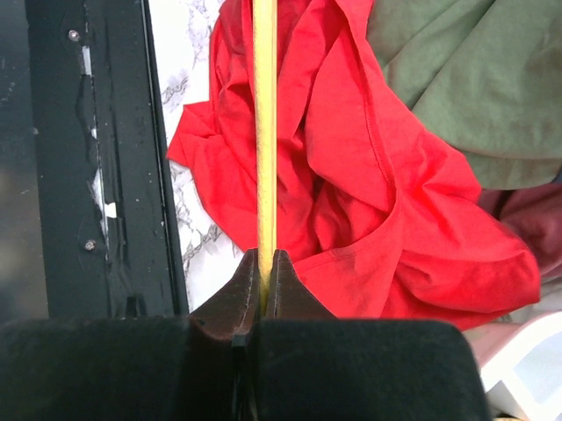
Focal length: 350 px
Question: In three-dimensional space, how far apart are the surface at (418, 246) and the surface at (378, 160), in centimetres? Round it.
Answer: 8 cm

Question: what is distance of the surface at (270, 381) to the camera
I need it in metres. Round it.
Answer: 0.03 m

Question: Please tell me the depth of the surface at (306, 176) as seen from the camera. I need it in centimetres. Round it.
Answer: 32 cm

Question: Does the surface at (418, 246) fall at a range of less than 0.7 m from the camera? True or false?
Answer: True

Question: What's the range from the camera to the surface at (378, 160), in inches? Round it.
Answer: 11 in

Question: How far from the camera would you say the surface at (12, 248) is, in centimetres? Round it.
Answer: 34 cm

